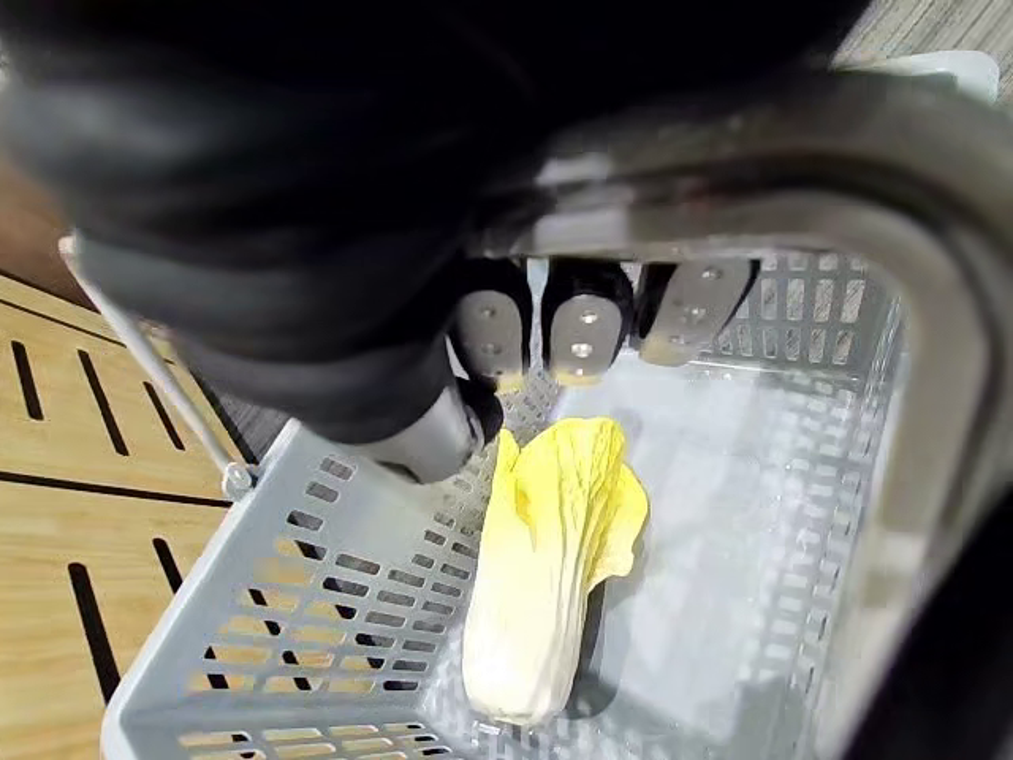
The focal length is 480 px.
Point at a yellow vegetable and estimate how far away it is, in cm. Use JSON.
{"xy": [567, 507], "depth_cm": 27.3}
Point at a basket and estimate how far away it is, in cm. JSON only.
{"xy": [255, 664], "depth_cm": 23.6}
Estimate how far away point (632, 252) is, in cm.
6.0
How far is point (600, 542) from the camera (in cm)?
27.7
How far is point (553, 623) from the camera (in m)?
0.254
